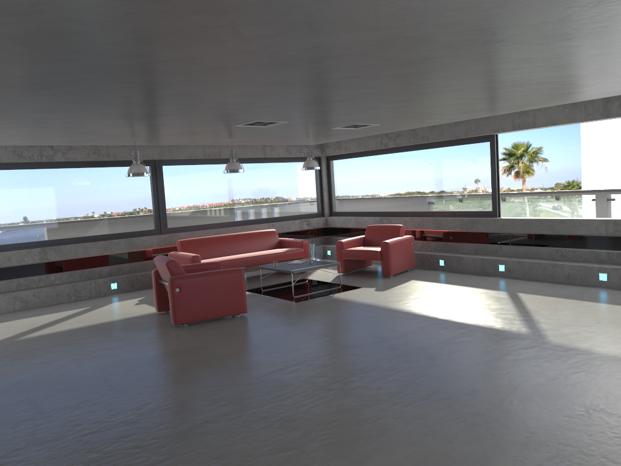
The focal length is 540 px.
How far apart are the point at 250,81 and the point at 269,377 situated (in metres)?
2.65

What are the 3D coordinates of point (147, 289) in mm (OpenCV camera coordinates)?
(-3078, 1068, 10130)

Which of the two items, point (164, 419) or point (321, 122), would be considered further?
point (321, 122)

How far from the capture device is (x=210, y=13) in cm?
275

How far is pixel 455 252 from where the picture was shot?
33.9ft

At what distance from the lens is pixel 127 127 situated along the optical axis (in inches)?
274

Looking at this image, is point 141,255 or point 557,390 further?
point 141,255

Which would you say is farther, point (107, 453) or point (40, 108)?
point (40, 108)

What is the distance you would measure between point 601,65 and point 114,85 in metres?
4.20

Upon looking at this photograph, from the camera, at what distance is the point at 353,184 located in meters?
12.7

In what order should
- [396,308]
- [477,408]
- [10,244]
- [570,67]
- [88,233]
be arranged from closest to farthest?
1. [477,408]
2. [570,67]
3. [396,308]
4. [10,244]
5. [88,233]

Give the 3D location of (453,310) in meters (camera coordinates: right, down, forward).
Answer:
(1.88, 1.02, 7.07)

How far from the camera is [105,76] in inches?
158

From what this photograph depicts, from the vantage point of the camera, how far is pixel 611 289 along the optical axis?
25.2ft

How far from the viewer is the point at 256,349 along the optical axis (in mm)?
5866

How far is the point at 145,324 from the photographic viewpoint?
7371 millimetres

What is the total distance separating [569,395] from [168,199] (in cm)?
859

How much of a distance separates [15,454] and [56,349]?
2.78 meters

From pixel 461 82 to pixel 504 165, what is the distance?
69.0ft

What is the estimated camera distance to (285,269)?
28.8ft

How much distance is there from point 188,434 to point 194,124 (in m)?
4.35

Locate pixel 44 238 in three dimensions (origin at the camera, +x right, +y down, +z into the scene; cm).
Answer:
(-472, 9, 954)

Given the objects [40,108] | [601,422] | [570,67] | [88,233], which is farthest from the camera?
[88,233]
